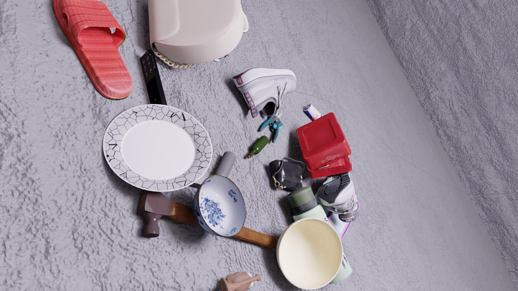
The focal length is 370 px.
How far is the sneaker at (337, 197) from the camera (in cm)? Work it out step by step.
Edges: (344, 172), (344, 222)
True size across the line of sight ≈ 13.1 cm
Size in the image = 222 - 172 = 50 px
Depth = focal length * true size / size in the image = 370 * 13.1 / 50 = 96.9 cm
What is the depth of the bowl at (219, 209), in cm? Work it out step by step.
Edges: (220, 175), (220, 235)
True size across the line of sight ≈ 11.1 cm
Size in the image = 235 - 175 = 60 px
Depth = focal length * true size / size in the image = 370 * 11.1 / 60 = 68.5 cm
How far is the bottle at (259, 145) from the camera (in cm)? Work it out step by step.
Edges: (266, 136), (247, 158)
True size across the line of sight ≈ 7.2 cm
Size in the image = sqrt((266 - 247)^2 + (158 - 136)^2) = 29 px
Depth = focal length * true size / size in the image = 370 * 7.2 / 29 = 91.9 cm
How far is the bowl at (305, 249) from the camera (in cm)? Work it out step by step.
Edges: (309, 217), (309, 290)
True size across the line of sight ≈ 16.1 cm
Size in the image = 290 - 217 = 73 px
Depth = focal length * true size / size in the image = 370 * 16.1 / 73 = 81.6 cm
